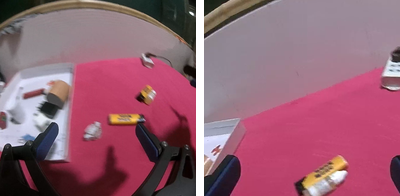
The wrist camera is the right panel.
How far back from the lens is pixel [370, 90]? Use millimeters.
Close to 363 millimeters.
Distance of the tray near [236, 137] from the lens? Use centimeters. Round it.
I'd say 38 centimeters.
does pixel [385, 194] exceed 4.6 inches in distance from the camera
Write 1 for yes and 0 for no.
1
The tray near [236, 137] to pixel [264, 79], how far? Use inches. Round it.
The distance is about 6 inches.
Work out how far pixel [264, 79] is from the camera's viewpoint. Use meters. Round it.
Estimated at 0.44 meters.
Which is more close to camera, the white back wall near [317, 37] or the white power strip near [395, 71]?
It looks like the white power strip is nearer.
